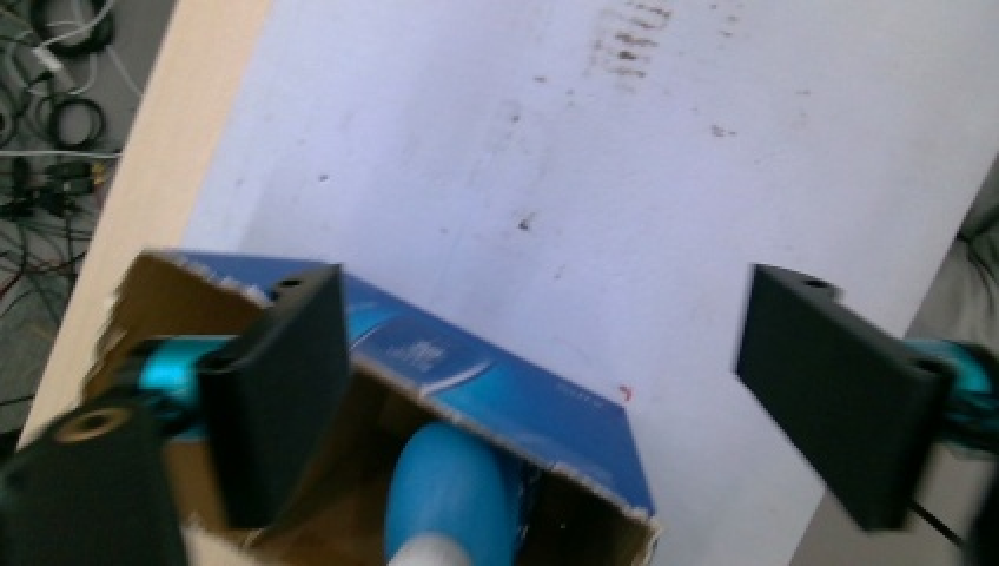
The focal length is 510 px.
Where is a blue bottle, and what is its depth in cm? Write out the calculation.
Location: (455, 491)
Opposite edges: (390, 490), (523, 507)
Size in the image = sqrt((523 - 390)^2 + (507 - 490)^2) = 134 px
True size: about 6.0 cm
Depth = focal length * true size / size in the image = 510 * 6.0 / 134 = 22.8 cm
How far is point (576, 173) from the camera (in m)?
0.350
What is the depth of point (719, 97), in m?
0.337
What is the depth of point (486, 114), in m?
0.357
